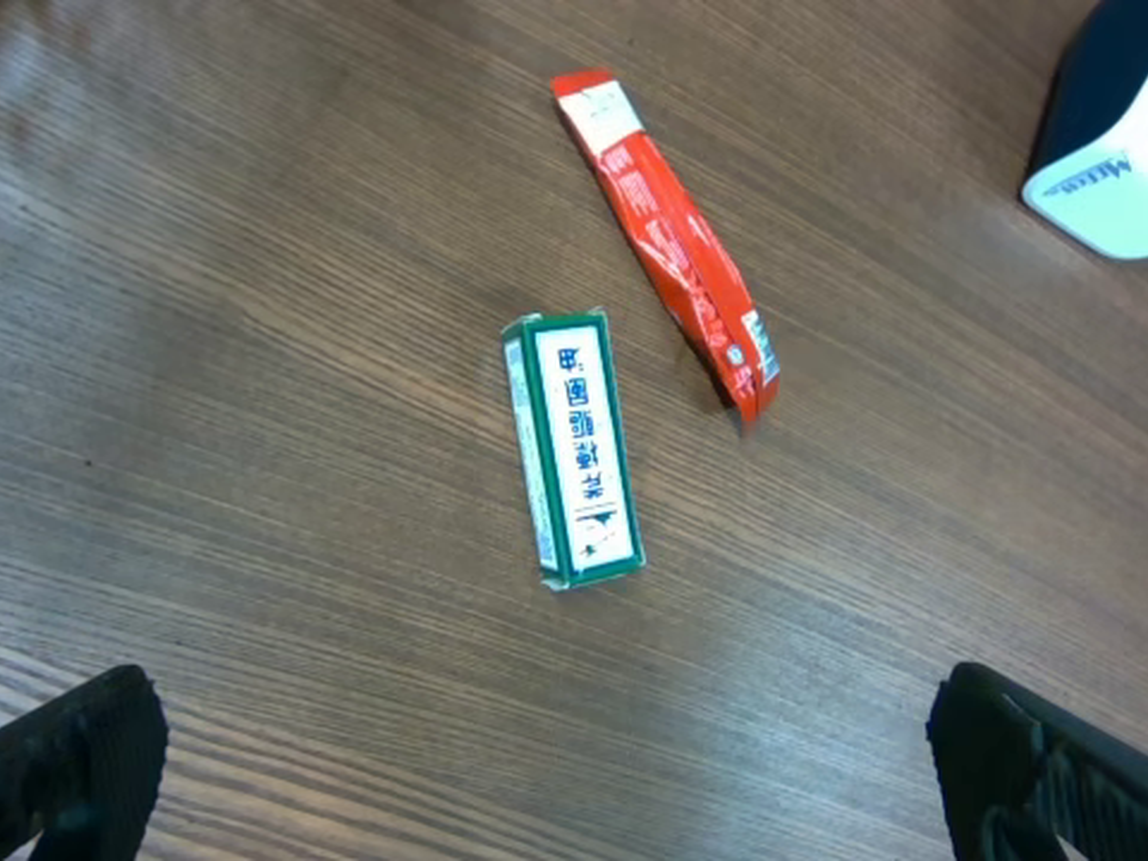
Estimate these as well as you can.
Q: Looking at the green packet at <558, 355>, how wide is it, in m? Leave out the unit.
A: 0.036
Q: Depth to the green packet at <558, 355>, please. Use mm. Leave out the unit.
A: 271
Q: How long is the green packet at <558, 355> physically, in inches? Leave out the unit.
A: 3.6
